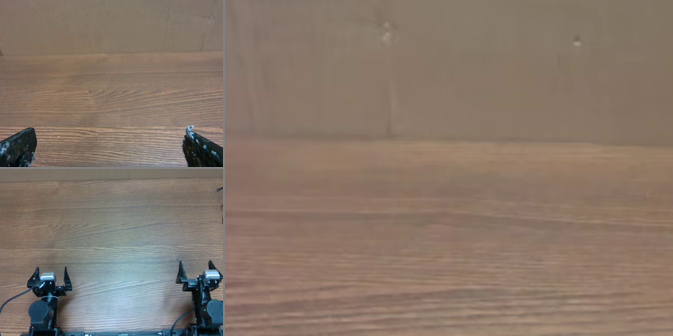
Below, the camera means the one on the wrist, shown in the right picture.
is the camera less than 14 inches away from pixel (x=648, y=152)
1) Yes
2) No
2)
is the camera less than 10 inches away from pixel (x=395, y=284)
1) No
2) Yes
1)
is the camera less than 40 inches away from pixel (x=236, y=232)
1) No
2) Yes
2)
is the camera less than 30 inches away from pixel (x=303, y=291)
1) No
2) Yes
2)
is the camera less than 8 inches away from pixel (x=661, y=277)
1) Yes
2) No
2)
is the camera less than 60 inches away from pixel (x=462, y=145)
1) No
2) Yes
2)
